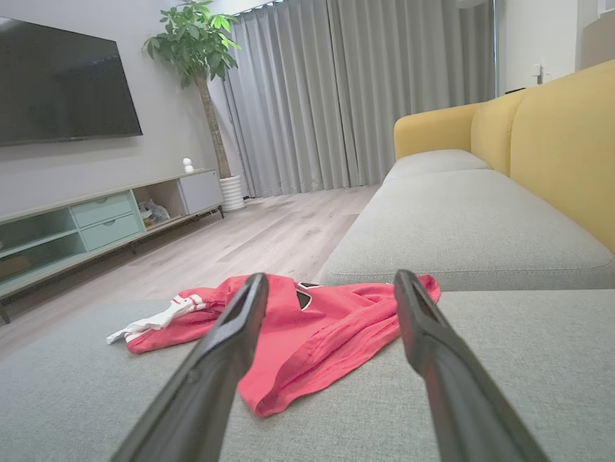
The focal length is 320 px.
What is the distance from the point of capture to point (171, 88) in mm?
3208

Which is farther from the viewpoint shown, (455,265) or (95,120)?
(95,120)

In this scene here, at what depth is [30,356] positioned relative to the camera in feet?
1.508

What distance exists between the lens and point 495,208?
0.746m

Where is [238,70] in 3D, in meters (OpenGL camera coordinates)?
(-0.787, 1.842, -3.831)

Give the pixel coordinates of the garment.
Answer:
(314,321)

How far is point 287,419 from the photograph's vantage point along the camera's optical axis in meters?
0.243

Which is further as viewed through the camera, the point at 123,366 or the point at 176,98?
the point at 176,98

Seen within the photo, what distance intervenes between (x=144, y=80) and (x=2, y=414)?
3.193 m

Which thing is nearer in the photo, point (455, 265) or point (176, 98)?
point (455, 265)

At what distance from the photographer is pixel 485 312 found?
1.115 feet

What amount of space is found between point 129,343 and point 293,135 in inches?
144.36

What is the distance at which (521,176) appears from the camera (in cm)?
115.9

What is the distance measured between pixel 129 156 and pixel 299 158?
5.960ft

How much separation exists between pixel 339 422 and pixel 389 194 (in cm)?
100.7

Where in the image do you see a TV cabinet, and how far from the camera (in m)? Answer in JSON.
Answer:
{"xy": [64, 231], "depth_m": 1.973}

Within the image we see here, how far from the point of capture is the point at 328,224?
2272 millimetres

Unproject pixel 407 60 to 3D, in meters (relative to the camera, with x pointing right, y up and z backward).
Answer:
(1.004, 1.697, -3.218)

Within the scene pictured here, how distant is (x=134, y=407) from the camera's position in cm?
29.5
